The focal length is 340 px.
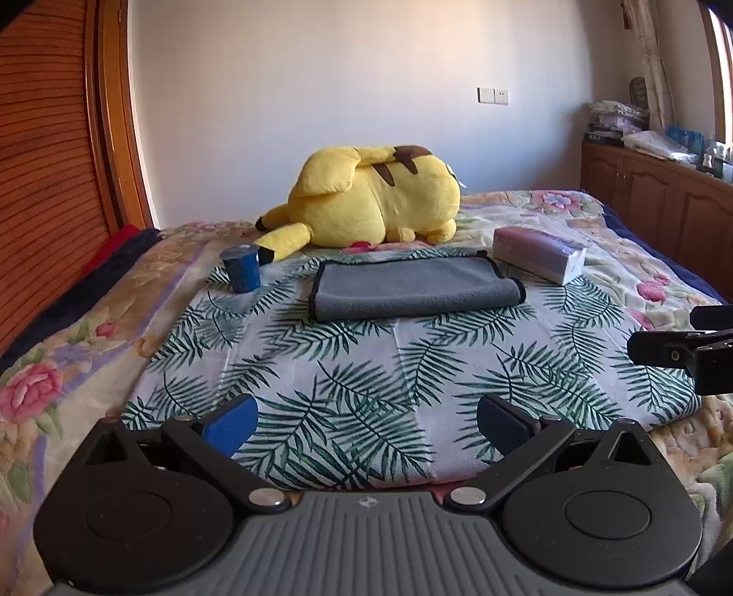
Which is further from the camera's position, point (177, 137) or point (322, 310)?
point (177, 137)

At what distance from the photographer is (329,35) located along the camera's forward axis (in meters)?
1.217

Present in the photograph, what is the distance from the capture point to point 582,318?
1.334ft

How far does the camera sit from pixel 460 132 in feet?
4.951

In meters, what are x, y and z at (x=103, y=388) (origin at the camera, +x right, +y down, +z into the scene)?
(-0.355, 0.094, 0.344)

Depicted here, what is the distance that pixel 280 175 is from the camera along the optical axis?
1.593m

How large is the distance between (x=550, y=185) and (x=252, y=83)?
169.2 cm

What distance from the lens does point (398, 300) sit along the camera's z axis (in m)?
0.435

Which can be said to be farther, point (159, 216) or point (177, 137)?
point (159, 216)

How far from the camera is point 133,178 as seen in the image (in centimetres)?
137.8

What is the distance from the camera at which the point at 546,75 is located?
1.306 m

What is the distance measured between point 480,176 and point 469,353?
5.144ft

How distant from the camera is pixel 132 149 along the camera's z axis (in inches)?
52.06

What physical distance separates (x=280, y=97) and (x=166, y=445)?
5.745ft

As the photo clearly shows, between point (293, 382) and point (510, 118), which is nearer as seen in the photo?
point (293, 382)

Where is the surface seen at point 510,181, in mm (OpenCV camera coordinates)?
(764, -744, 1643)

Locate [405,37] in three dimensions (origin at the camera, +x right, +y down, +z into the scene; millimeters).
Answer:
(172, -1365, 1237)

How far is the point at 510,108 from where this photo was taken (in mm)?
1425

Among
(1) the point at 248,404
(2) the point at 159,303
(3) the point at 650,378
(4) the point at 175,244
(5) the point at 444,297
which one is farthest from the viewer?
(4) the point at 175,244

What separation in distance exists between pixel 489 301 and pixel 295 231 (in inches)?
16.21

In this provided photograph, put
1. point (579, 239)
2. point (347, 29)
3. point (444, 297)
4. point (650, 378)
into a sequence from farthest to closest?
point (347, 29) → point (579, 239) → point (444, 297) → point (650, 378)

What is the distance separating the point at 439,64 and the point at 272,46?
2.720 ft

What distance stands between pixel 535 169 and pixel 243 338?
1.811 metres
